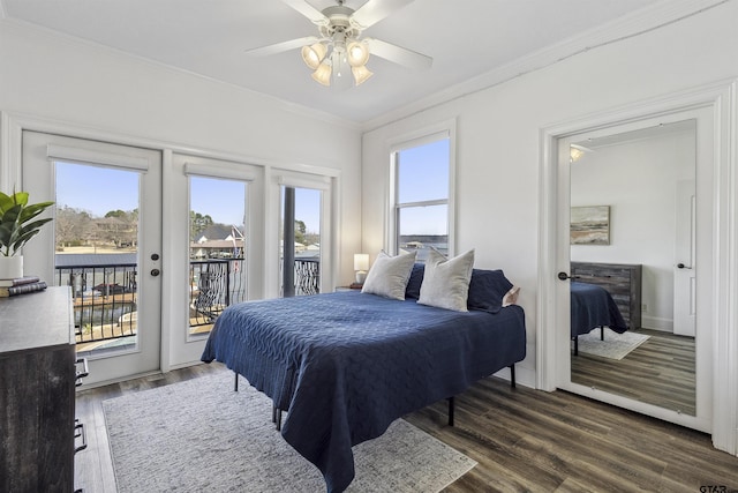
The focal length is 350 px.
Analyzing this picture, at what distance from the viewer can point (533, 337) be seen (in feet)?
9.63

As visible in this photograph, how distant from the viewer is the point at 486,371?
2.47 m

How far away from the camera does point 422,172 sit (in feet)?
13.3

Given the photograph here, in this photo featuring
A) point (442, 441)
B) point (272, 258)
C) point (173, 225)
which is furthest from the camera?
point (272, 258)

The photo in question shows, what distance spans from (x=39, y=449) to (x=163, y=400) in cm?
196

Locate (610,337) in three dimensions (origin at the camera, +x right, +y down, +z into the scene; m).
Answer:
(1.88, 0.71, 2.71)

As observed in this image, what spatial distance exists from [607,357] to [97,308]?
4.15m

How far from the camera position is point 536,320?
291 cm

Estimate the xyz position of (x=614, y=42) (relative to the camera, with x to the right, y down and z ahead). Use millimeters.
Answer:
(1733, -1443, 2471)

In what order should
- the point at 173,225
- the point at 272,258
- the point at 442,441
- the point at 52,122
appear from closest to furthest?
the point at 442,441 < the point at 52,122 < the point at 173,225 < the point at 272,258

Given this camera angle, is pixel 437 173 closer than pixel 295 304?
No

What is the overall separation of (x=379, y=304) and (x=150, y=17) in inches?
104

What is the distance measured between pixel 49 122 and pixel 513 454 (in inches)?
153

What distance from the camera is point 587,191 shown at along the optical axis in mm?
2770

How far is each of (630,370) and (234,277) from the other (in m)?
3.53

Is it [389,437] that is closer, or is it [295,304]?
[389,437]

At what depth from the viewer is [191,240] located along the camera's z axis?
3.36 meters

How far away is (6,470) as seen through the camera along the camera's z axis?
0.86 metres

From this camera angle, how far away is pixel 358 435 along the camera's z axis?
1.66 meters

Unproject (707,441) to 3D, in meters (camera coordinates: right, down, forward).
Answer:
(2.02, 1.17, 2.09)

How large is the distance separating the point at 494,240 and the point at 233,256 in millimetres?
2602

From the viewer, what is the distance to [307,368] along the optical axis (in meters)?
1.63

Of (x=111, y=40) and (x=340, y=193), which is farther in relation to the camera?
(x=340, y=193)
